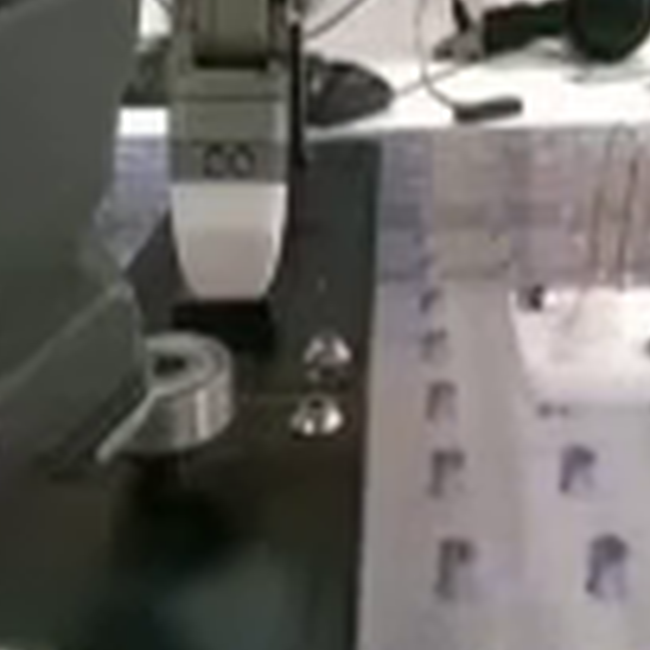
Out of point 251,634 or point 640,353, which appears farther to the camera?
point 640,353

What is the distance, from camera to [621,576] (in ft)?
0.449

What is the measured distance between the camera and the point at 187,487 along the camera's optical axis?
149 mm

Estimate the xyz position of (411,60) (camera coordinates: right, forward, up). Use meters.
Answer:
(0.101, 1.004, 0.234)

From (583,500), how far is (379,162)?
0.189 meters

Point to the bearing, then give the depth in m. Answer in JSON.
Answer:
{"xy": [194, 391], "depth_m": 0.140}

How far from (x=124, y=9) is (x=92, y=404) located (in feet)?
0.122

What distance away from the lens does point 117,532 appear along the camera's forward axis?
140 millimetres

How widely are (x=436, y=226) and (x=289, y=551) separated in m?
0.164

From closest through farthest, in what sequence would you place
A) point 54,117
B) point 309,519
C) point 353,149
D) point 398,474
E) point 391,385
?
point 54,117, point 309,519, point 398,474, point 391,385, point 353,149

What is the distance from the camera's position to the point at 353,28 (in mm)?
1120

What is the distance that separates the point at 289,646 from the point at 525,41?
0.945m

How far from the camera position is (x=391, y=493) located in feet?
0.525

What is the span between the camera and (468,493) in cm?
15.8

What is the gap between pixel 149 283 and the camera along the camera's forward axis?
0.232 meters

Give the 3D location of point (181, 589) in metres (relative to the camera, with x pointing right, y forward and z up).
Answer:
(-0.020, 0.127, -0.028)

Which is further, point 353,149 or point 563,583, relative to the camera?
point 353,149

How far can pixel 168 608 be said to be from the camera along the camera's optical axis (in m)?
0.125
